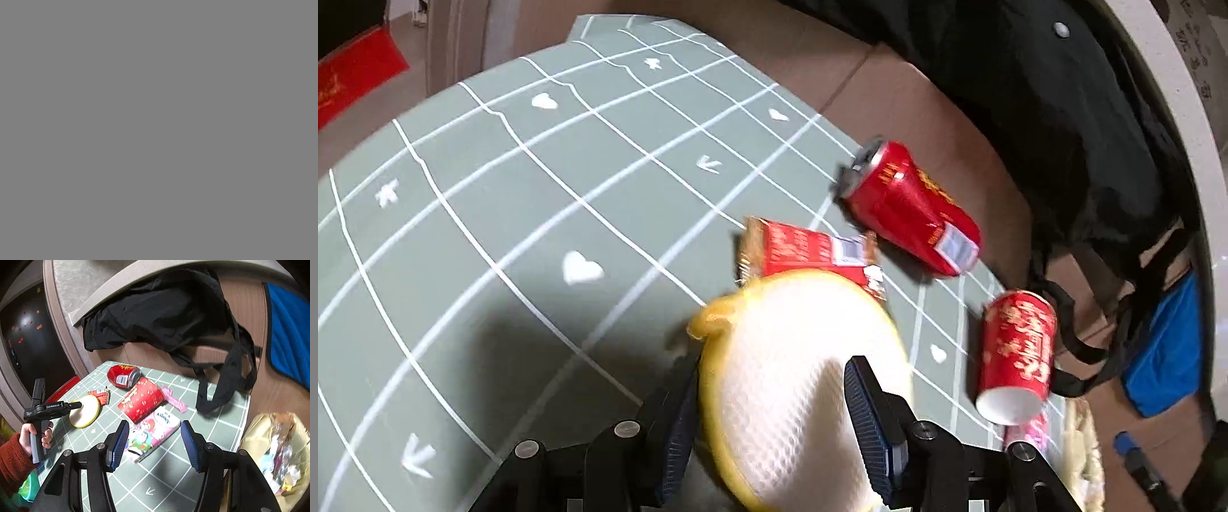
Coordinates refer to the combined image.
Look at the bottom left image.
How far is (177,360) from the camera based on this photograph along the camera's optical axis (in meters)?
0.280

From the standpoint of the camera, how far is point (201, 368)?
249 millimetres

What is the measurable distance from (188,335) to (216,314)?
0.264ft

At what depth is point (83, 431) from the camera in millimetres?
256

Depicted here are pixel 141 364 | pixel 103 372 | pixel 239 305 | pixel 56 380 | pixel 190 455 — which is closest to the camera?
pixel 190 455

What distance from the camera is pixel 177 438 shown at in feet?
0.652

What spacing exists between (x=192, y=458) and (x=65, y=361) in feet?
7.602

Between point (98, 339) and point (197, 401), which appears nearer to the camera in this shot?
point (197, 401)

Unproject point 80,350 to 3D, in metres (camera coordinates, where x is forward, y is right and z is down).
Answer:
(0.695, -0.530, -0.296)

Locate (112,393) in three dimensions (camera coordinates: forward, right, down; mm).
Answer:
(349, -127, 5)

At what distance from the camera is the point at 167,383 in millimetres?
318

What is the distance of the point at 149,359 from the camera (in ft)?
1.249

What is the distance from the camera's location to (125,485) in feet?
0.487

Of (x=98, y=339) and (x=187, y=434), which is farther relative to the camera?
(x=98, y=339)

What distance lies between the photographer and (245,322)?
0.139 m

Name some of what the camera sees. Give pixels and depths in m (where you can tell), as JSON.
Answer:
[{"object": "yellowish trash bag", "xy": [274, 450]}, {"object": "pink tissue pack", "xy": [155, 434], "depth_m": 0.192}, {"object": "blue cloth", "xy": [290, 333]}, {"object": "red cup", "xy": [141, 399], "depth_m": 0.226}, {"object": "pink wrapper", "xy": [174, 401], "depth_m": 0.260}, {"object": "black bag", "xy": [164, 314], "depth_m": 0.205}]

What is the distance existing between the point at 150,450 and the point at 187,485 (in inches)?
3.40

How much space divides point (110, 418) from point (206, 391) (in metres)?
0.233
